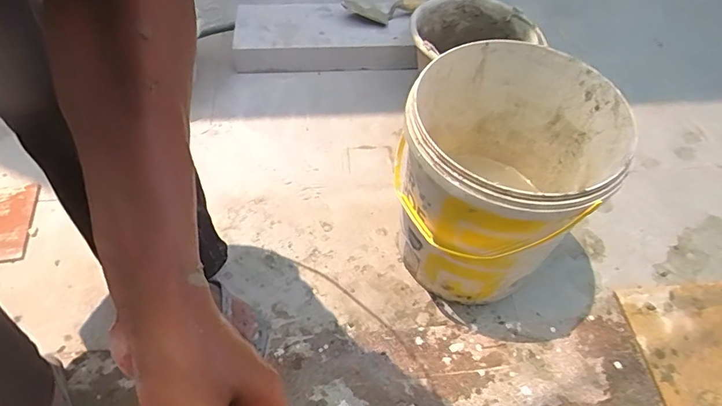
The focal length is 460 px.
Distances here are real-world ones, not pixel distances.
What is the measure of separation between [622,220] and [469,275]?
47.5cm

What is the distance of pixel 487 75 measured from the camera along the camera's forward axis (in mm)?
770

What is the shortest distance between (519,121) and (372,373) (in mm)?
509

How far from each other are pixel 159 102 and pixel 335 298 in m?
0.64

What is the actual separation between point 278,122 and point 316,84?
163 mm

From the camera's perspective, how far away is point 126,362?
236 mm

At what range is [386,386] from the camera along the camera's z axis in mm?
752

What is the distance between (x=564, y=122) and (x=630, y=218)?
1.256ft

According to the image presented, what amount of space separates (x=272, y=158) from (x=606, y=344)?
2.438ft

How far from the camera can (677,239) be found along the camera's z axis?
3.243 feet

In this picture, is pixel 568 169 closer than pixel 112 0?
No

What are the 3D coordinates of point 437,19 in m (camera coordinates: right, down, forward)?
(0.186, -0.449, 1.124)

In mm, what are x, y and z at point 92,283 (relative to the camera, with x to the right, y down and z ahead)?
(-485, 145, 833)

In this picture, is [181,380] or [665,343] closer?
[181,380]

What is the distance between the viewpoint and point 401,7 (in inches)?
46.99

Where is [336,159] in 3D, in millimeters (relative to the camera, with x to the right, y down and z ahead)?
(-55, -97, 1022)

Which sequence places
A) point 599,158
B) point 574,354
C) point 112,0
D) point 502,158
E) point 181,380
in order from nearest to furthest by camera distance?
point 181,380
point 112,0
point 599,158
point 574,354
point 502,158

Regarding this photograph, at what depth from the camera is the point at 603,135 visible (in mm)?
704

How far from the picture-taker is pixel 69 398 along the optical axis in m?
0.70

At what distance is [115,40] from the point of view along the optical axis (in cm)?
24.9

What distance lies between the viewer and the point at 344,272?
0.88 m

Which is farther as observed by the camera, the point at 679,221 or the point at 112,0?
the point at 679,221

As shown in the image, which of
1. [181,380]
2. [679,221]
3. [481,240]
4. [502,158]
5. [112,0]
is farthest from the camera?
[679,221]
